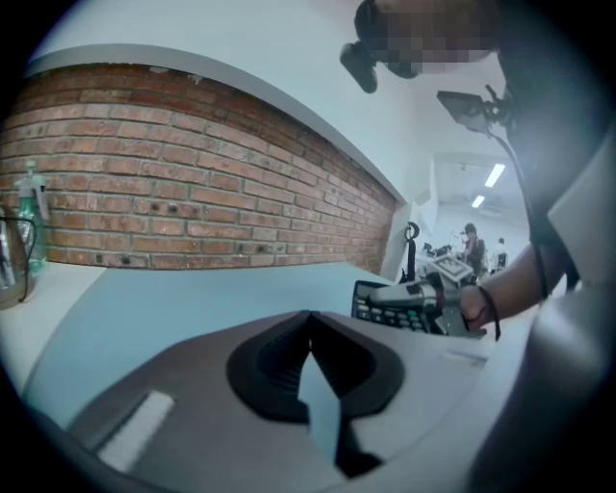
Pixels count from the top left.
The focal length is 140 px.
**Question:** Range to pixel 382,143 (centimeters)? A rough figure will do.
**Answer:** 79 cm.

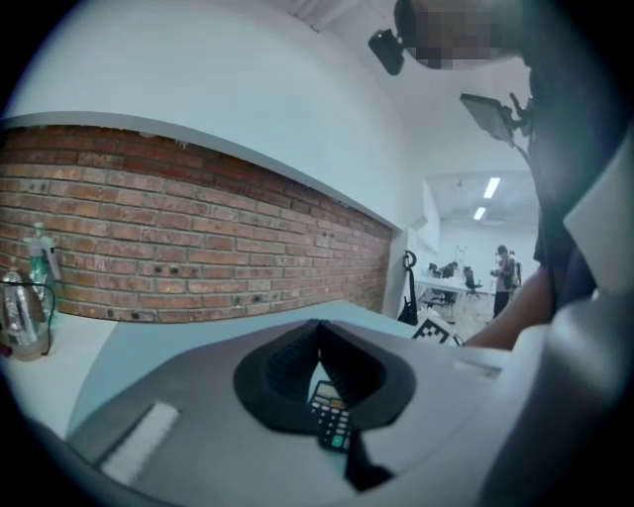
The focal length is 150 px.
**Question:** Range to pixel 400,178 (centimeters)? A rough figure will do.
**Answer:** 143 cm.

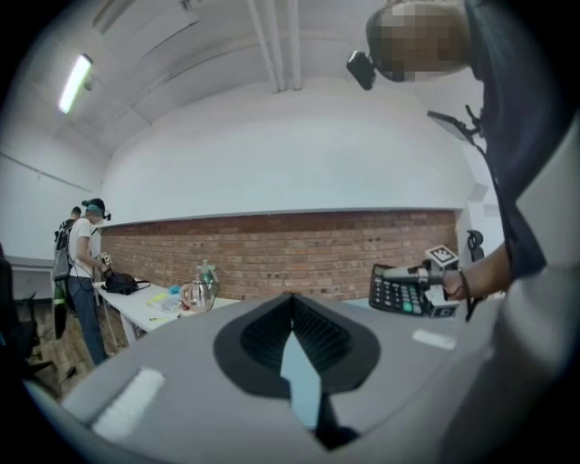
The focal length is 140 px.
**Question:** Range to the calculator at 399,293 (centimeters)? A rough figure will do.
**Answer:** 26 cm.

